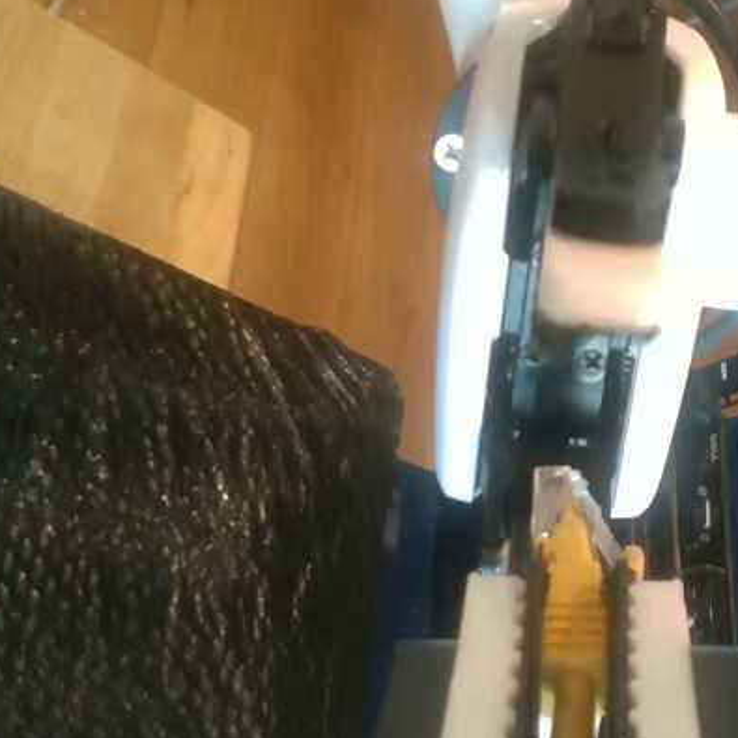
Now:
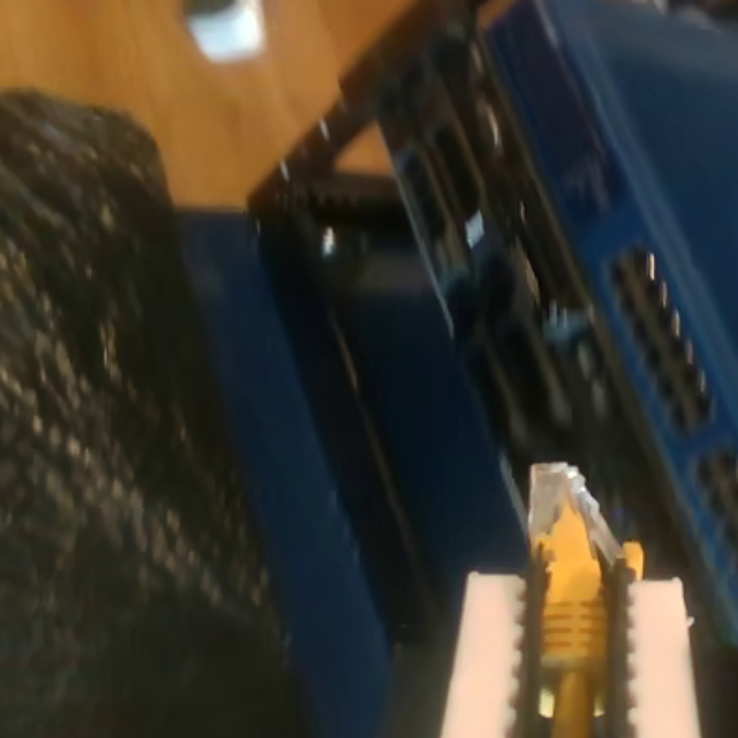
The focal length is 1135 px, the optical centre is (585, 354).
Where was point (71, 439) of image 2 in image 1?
[241, 667]
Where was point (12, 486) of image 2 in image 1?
[179, 698]
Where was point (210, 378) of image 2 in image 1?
[368, 639]
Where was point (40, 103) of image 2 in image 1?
[327, 344]
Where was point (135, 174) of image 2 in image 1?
[379, 431]
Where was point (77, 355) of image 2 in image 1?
[275, 588]
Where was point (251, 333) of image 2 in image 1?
[406, 595]
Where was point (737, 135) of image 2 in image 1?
out of view
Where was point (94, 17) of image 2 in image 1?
[326, 191]
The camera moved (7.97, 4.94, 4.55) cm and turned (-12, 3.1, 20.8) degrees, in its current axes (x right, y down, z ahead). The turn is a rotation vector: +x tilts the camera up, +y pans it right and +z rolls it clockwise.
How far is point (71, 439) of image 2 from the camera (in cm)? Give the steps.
Match in image 1: (241, 667)
Lens distortion: small
With the camera's turn undone = (241, 667) rotated by (12, -3.1, -20.8) degrees = (280, 538)
Shift in x = 280 − 71 = 209 px
Pixels from centre = 280 − 585 = -305 px
Depth = (focal length × move right − pixels from centre × move ahead) / shift = (1135 × 7.97 − (-305) × 4.55) / 209 = (9045.95 − (-1387.75)) / 209 = 10433.7 / 209 = 49.9 cm
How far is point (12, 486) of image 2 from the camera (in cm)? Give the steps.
Match in image 1: (179, 698)
Lens distortion: small
With the camera's turn undone = (179, 698) rotated by (12, -3.1, -20.8) degrees = (236, 585)
Shift in x = 236 − 12 = 224 px
Pixels from centre = 236 − 585 = -349 px
Depth = (focal length × move right − pixels from centre × move ahead) / shift = (1135 × 7.97 − (-349) × 4.55) / 224 = (9045.95 − (-1587.95)) / 224 = 10633.9 / 224 = 47.5 cm
